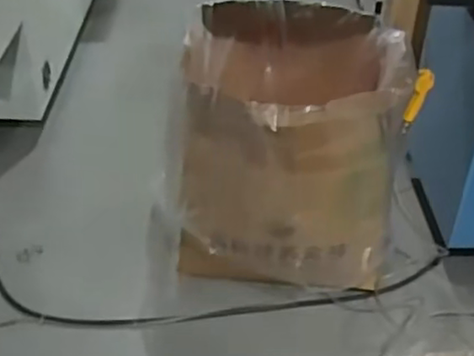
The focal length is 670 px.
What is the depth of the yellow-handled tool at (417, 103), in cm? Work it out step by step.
Edge pixels: (425, 67), (404, 131)
Actual span across the line of sight ≈ 17.7 cm
Span in pixels = sqrt((425 - 404)^2 + (131 - 67)^2) = 67 px
Distance from the camera = focal length * actual span / span in pixels = 670 * 17.7 / 67 = 177.0 cm
